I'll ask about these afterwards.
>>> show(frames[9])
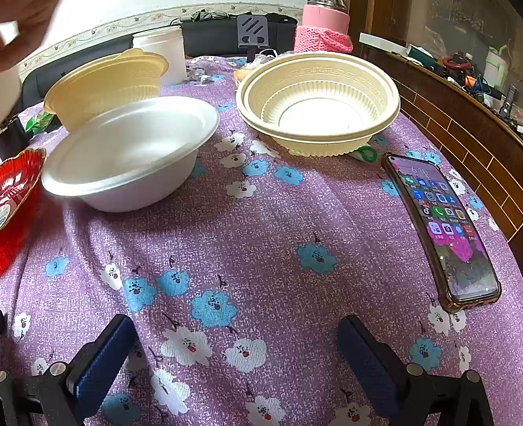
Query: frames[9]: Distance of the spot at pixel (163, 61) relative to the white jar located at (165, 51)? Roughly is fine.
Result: around 15 centimeters
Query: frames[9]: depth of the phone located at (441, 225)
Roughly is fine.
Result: around 16 centimeters
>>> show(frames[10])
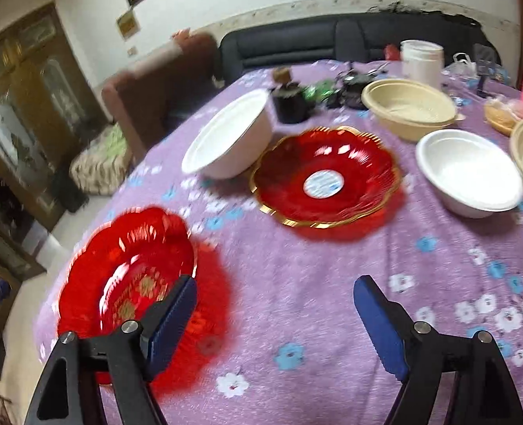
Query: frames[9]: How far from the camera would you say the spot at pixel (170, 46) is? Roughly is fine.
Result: around 30 centimeters
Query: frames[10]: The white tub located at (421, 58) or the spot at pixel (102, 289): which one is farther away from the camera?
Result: the white tub located at (421, 58)
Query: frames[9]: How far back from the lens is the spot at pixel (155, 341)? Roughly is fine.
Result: around 9 centimeters
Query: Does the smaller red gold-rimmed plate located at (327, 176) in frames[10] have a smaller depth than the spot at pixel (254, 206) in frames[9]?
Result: nope
